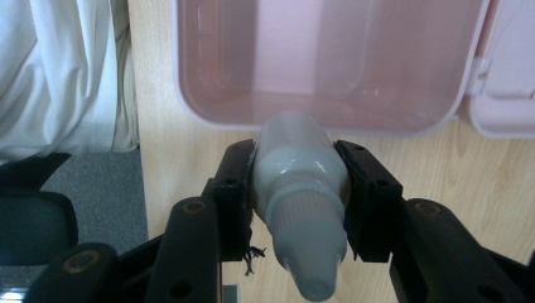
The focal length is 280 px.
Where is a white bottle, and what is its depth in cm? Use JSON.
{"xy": [299, 172], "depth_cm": 8.0}
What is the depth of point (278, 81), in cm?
26.6
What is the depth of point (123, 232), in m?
1.005
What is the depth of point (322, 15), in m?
0.248
